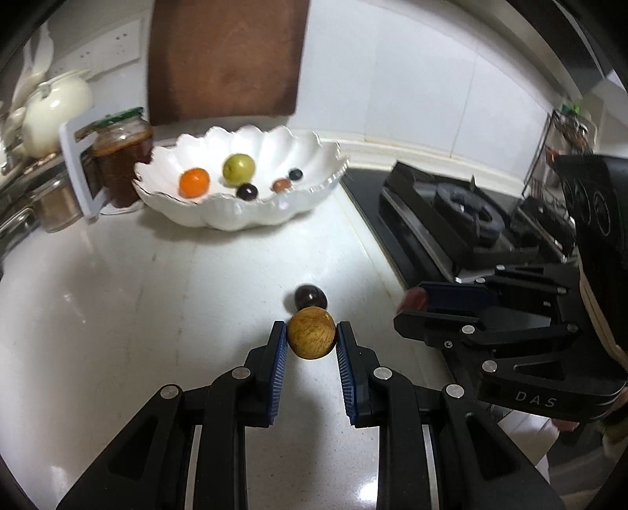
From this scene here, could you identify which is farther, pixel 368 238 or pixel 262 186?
pixel 262 186

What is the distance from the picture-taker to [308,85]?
1.154 feet

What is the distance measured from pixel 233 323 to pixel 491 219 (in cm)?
36.5

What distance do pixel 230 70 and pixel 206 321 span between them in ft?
1.25

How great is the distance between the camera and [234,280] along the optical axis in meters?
0.21

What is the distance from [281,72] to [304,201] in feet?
0.87

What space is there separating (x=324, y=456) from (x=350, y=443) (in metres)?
0.02

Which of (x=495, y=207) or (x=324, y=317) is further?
(x=495, y=207)

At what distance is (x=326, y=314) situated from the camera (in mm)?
119

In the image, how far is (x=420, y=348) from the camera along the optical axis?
18.2cm

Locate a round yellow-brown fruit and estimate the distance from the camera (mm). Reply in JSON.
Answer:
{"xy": [311, 333], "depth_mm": 108}

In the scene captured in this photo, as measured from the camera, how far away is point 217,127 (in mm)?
355

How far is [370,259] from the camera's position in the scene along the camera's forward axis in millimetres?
254

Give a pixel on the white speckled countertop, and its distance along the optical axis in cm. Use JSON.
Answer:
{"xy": [156, 314], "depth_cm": 17.7}

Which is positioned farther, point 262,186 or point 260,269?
point 262,186

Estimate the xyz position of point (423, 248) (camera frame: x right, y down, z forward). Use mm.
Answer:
(138, -22, 274)

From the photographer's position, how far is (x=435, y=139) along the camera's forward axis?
18.32 inches

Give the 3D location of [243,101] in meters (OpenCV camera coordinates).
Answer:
(-0.113, -0.277, 0.325)

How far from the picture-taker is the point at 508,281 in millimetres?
119
